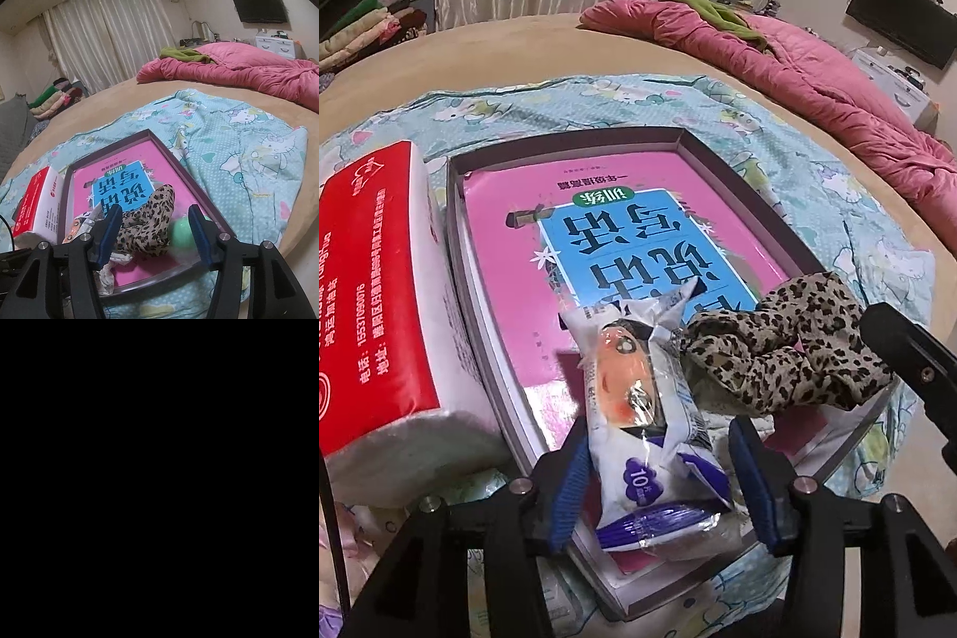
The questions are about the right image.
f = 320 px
Input: The shallow dark-rimmed box at column 737, row 179 or the white wet-wipe packet at column 648, row 420: which one is nearer the camera?
Output: Going with the white wet-wipe packet.
Input: What is the true 3D distance from the white wet-wipe packet at column 648, row 420 to the leopard-print cloth at column 790, row 352?
Output: It comes to 90 mm.
Input: Next, the distance between point column 453, row 489 and the turquoise cartoon sheet at column 800, row 158.
Output: Somewhere around 461 mm.
